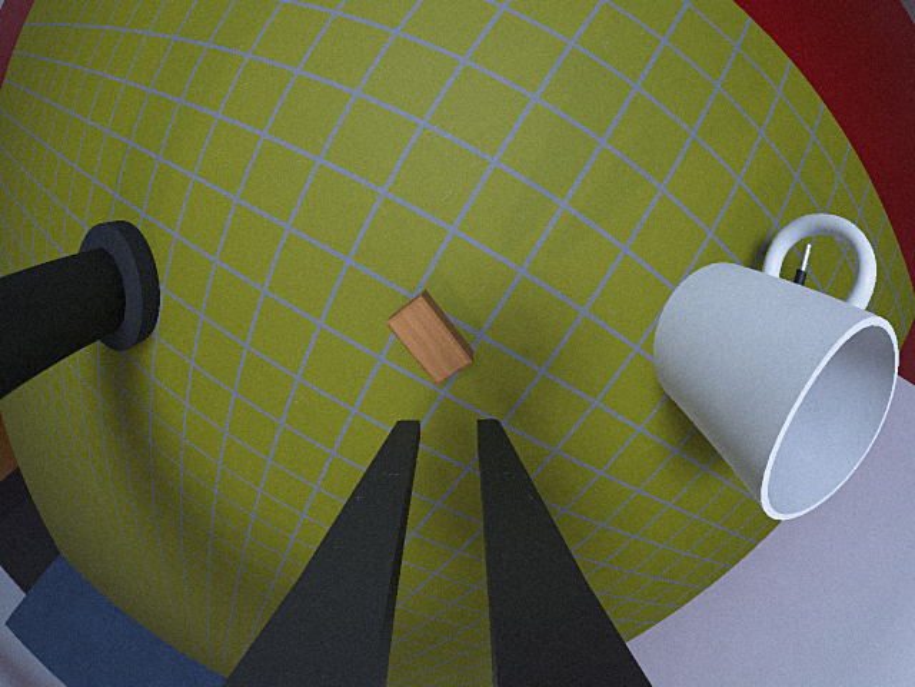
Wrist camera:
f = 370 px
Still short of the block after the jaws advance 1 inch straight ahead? Yes.
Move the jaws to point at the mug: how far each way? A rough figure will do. 4 inches right, 1 inch up.
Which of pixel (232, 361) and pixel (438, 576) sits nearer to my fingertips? Pixel (232, 361).
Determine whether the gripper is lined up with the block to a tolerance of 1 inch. Yes.
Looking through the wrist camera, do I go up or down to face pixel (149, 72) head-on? Up.
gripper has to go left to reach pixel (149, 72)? Yes.
